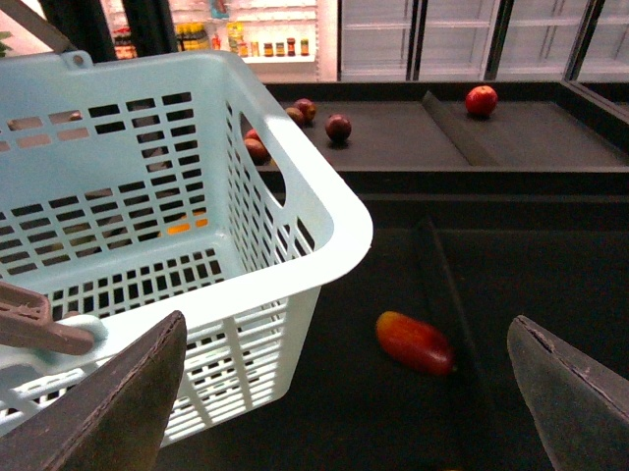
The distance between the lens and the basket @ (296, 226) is 23.8 cm.
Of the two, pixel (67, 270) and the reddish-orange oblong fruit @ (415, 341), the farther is the reddish-orange oblong fruit @ (415, 341).
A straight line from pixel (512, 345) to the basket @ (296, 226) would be 15.6 cm long.
